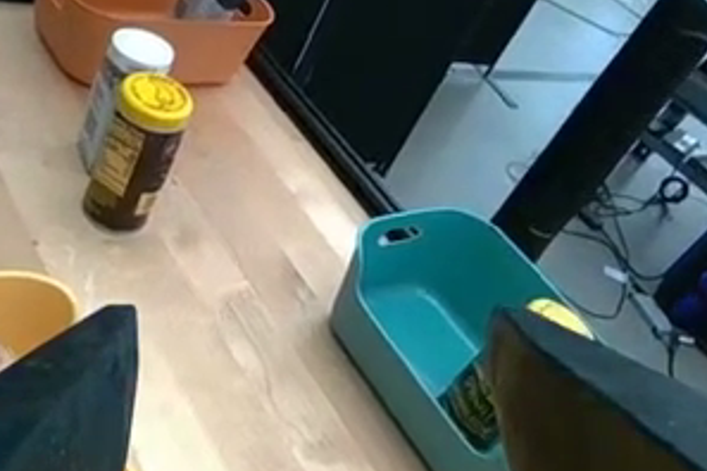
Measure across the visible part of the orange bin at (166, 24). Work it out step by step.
True size: about 19.8 cm
Edges: (37, 4), (258, 39)
Apparent size = sqrt((258 - 37)^2 + (39 - 4)^2) = 224 px
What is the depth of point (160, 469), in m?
0.423
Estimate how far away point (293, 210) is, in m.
0.644
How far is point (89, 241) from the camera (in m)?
0.532
